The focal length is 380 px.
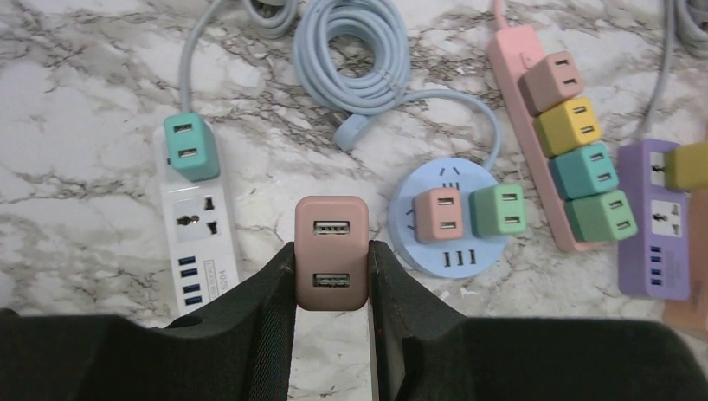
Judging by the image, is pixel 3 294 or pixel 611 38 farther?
pixel 611 38

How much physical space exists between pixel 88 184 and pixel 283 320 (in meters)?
0.309

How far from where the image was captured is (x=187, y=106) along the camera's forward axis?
329 millimetres

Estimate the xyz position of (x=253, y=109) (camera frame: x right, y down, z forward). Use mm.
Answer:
(-93, -84, 348)

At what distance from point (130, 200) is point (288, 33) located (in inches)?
8.35

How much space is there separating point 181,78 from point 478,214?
0.947ft

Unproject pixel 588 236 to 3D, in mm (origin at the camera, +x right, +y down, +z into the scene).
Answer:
(209, 32, 332)

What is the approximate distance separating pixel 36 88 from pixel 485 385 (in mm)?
421

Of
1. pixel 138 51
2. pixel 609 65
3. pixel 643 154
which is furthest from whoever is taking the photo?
pixel 609 65

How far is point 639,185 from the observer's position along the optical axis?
1.223 feet

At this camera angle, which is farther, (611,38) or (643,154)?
(611,38)

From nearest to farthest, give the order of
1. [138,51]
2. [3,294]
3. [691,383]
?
[691,383] → [3,294] → [138,51]

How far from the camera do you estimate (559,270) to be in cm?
37.4

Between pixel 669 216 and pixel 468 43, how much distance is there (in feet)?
0.868

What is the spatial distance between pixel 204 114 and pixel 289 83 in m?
0.083

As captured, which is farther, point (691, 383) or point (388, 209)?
point (388, 209)

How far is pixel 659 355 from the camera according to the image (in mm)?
32

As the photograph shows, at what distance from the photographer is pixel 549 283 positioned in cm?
37.0

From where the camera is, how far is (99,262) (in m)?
0.309

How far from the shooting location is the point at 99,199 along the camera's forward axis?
31.6 cm

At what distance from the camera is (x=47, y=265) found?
303mm

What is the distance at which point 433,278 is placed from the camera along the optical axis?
1.154ft

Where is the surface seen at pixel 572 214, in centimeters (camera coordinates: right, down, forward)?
(20.1, 1.3, 34.3)
